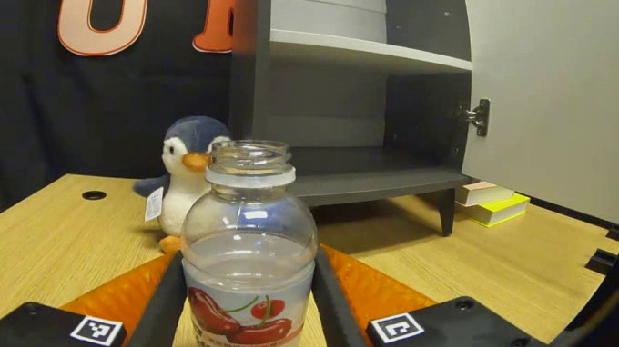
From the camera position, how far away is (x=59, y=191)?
1.685 ft

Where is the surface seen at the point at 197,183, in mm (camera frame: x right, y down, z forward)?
(-157, 19, 391)

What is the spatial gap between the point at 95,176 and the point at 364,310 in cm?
85.9

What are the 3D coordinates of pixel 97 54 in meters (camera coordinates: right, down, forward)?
(-0.565, -0.349, 0.568)

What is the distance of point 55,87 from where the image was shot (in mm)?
553

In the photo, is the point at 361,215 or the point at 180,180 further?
the point at 361,215

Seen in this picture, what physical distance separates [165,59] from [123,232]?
0.516 metres

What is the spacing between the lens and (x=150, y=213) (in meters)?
0.387

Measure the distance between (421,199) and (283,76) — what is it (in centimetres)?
49.0

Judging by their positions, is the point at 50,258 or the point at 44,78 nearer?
the point at 50,258

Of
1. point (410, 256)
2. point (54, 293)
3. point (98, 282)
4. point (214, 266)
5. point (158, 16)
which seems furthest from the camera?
point (158, 16)

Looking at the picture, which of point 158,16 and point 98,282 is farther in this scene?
point 158,16

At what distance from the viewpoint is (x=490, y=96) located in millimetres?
389

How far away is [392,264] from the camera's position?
17.26 inches

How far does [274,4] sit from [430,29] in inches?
13.58

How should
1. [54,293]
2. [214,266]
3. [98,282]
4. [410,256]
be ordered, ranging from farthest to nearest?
[410,256] → [98,282] → [54,293] → [214,266]

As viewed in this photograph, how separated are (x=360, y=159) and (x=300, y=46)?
29.0cm

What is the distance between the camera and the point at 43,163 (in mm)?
617

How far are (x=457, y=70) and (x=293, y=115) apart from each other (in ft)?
1.148

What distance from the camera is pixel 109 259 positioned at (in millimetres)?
352

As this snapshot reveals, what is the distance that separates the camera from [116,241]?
40.6 centimetres

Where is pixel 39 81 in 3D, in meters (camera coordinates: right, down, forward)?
(-0.763, -0.266, 0.523)

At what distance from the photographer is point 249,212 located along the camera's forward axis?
0.392 ft
